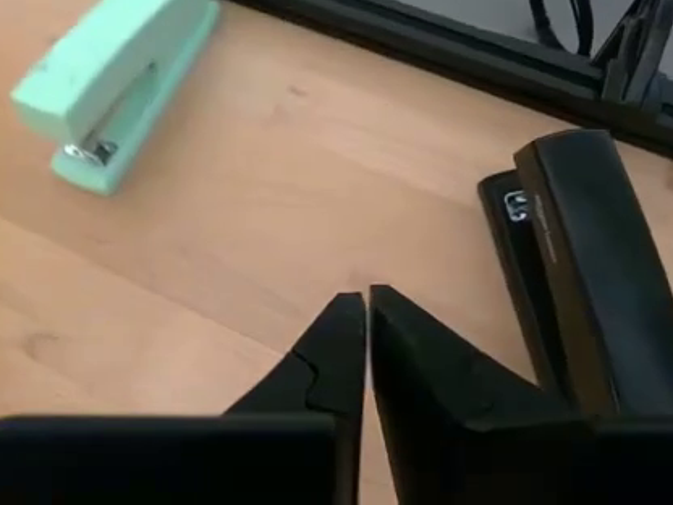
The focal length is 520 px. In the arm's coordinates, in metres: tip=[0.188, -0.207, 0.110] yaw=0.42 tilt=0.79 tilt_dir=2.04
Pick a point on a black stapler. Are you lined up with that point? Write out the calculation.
Black stapler: at (602, 272)
Going straight down, the gripper lands at: (354, 376)
Error right in the picture ≈ 0.084 m
Error up in the picture ≈ 0.027 m
Picture right, in the arm's axes = (cos(yaw), sin(yaw)) = (cos(0.42), sin(0.42)) = (0.913, 0.408)
Picture up, in the arm's axes = (-sin(yaw), cos(yaw)) = (-0.408, 0.913)
Move = error right * picture right + error up * picture up = 0.084 * (0.913, 0.408) + 0.027 * (-0.408, 0.913) = (0.066, 0.059) m
Goal = tip + move = (0.188, -0.207) + (0.066, 0.059) = (0.254, -0.148) m
Distance to move = sqrt(0.066^2 + 0.059^2) = 0.089 m
Lined up (within 0.02 m)? 0.089 >= 0.02, so no
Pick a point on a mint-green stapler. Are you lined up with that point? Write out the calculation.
Mint-green stapler: at (117, 75)
Going straight down, the gripper lands at: (354, 376)
Error right in the picture ≈ -0.097 m
Error up in the picture ≈ 0.117 m
Picture right, in the arm's axes = (cos(yaw), sin(yaw)) = (cos(0.42), sin(0.42)) = (0.913, 0.408)
Picture up, in the arm's axes = (-sin(yaw), cos(yaw)) = (-0.408, 0.913)
Move = error right * picture right + error up * picture up = -0.097 * (0.913, 0.408) + 0.117 * (-0.408, 0.913) = (-0.136, 0.067) m
Goal = tip + move = (0.188, -0.207) + (-0.136, 0.067) = (0.052, -0.140) m
Distance to move = sqrt((-0.136)^2 + 0.067^2) = 0.152 m
Lined up (within 0.02 m)? 0.152 >= 0.02, so no
